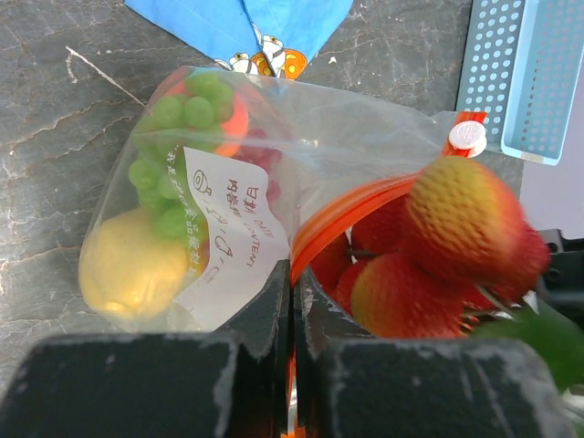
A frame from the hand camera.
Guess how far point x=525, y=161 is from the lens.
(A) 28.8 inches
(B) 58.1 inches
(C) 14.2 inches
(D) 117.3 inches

A

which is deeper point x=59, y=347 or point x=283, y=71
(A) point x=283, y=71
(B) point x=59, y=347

A

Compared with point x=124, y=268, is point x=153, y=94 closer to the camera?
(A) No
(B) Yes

A

